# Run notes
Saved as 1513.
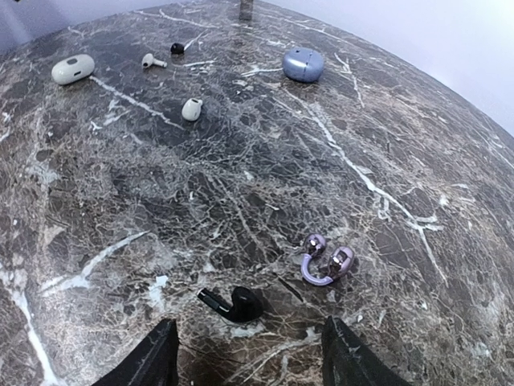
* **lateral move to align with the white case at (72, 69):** 20.2 centimetres to the left.
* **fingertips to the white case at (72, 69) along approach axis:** 22.0 centimetres.
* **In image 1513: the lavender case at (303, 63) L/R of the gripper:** Right.
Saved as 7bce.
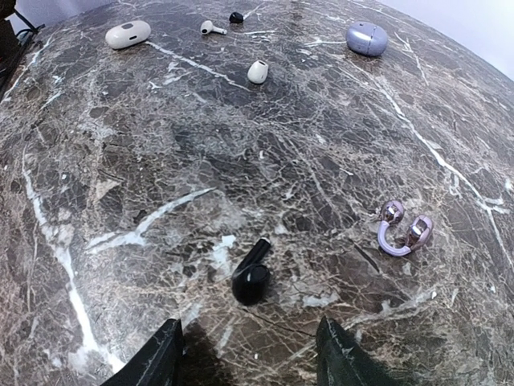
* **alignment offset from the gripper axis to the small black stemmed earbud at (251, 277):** 0.1 centimetres to the right, 1.5 centimetres up.
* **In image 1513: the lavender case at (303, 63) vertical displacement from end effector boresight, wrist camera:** 9.7 centimetres up.
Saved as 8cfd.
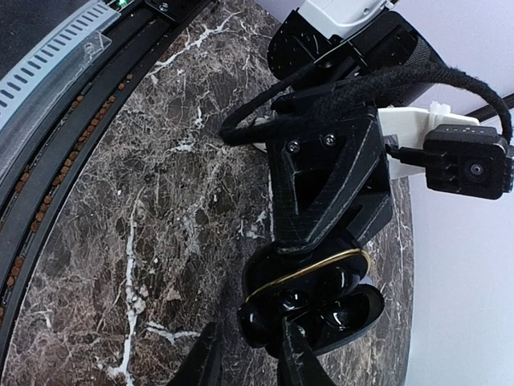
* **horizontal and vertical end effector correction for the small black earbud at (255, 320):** 0.2 centimetres to the right, 0.2 centimetres up.
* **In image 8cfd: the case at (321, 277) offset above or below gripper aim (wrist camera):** 1.6 centimetres up.
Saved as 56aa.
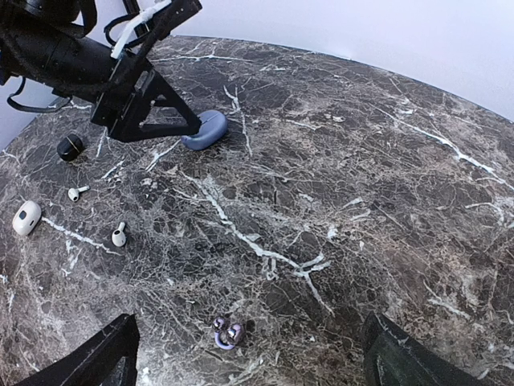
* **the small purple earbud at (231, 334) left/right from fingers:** 1.4 centimetres to the left.
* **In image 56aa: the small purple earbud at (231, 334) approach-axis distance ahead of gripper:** 6.8 centimetres.
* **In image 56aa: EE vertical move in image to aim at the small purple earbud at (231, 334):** Down.
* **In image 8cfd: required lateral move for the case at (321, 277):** Right.
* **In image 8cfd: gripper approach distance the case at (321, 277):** 1.4 centimetres.
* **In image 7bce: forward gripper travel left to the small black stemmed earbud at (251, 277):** 1.5 centimetres.
